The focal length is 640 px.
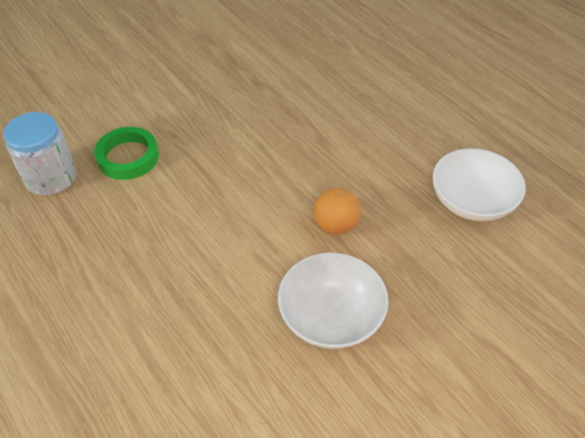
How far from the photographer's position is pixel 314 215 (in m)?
0.981

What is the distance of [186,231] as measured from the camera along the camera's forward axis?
3.306 ft

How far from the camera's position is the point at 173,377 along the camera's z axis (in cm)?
85.4

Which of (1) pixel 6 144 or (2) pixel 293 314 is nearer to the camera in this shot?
(2) pixel 293 314

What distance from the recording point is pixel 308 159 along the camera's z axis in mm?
1105

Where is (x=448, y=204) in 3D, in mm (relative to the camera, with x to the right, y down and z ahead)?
(239, -23, 984)

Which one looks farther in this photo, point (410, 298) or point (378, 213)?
point (378, 213)

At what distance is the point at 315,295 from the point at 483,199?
0.330 metres

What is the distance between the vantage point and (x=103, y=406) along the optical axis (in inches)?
32.66

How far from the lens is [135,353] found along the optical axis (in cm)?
87.6

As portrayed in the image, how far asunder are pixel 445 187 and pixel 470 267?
0.154 meters

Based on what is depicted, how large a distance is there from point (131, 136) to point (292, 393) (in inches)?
21.49

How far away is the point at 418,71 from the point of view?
1254mm

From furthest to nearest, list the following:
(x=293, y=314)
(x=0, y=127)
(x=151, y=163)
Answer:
(x=0, y=127)
(x=151, y=163)
(x=293, y=314)

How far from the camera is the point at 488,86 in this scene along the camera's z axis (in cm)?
122.4

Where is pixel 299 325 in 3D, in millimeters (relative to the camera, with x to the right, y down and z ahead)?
(10, 148, 886)

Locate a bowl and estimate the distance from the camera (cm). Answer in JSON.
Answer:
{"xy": [333, 300], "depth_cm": 92.3}

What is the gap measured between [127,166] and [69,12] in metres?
0.526

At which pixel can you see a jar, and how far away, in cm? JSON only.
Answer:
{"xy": [39, 153], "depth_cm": 98.4}
